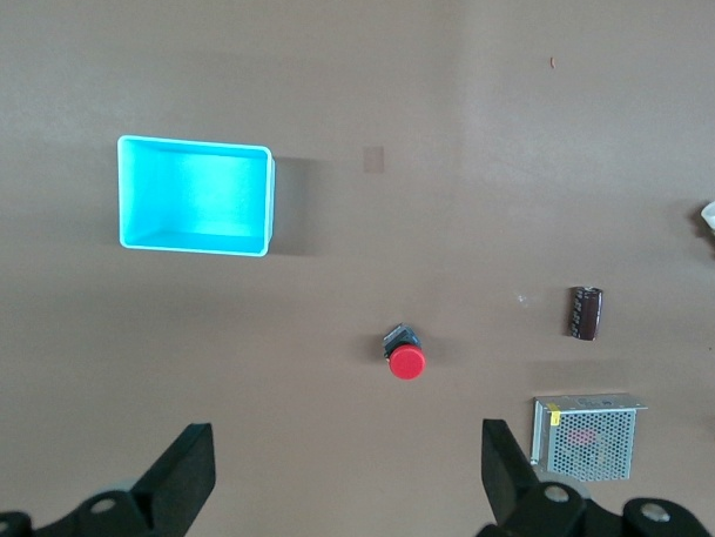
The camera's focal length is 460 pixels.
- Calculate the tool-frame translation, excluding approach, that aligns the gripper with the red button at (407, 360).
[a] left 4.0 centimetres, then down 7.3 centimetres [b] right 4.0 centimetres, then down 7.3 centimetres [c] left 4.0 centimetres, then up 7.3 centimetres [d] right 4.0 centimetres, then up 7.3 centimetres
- b
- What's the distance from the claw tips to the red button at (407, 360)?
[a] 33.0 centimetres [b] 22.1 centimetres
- a
